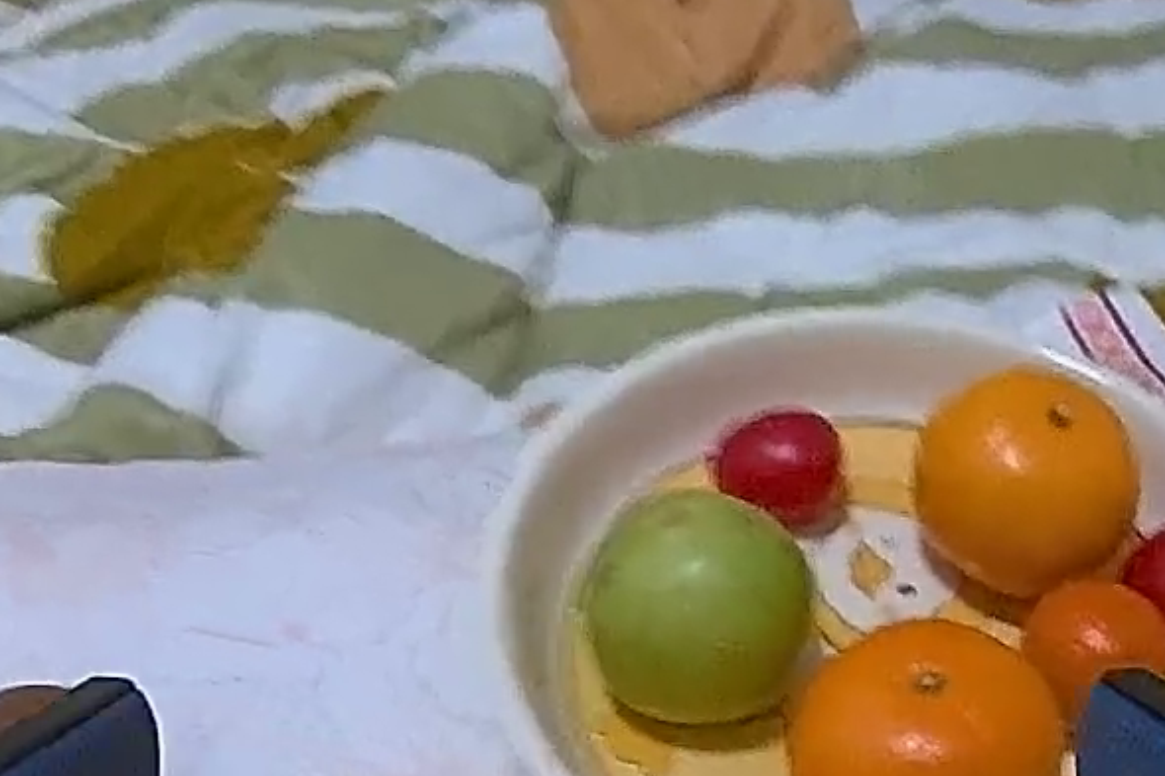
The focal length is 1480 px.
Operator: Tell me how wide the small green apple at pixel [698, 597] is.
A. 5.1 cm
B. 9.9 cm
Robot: A. 5.1 cm
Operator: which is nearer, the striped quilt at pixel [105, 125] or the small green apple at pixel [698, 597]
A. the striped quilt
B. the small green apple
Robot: B. the small green apple
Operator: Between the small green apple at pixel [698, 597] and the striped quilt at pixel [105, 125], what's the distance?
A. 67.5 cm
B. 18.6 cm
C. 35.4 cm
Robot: A. 67.5 cm
